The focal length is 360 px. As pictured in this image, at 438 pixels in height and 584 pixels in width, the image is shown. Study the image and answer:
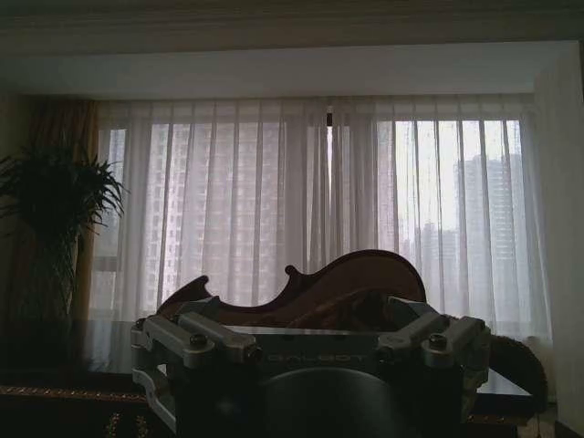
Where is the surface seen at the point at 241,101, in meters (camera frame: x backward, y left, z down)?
(-2.974, 0.388, -0.999)

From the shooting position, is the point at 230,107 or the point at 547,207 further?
the point at 230,107

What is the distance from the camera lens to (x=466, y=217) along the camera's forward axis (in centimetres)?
271.1

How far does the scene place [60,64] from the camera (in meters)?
2.291

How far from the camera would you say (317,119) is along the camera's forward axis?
114.72 inches

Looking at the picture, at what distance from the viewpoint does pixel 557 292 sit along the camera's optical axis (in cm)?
207.1

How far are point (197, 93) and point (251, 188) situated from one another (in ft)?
2.794

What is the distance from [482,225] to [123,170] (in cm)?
290.6

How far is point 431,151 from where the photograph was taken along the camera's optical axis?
2.812 metres

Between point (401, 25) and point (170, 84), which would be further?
point (170, 84)

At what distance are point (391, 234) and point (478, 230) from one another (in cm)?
65.5

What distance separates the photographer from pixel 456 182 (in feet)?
9.049

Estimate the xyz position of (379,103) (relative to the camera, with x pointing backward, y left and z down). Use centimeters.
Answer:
(-290.2, -74.4, -96.1)

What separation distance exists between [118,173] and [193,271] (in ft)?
3.474

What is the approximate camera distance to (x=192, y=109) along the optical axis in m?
2.995

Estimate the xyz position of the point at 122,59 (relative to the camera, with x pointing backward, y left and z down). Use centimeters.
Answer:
(-222.5, 103.9, -101.7)

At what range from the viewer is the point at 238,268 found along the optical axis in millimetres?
2797

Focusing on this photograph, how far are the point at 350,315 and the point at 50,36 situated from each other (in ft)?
8.032

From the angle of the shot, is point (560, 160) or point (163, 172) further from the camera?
point (163, 172)

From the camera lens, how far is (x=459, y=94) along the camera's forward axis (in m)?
2.858

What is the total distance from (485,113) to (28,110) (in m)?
3.701
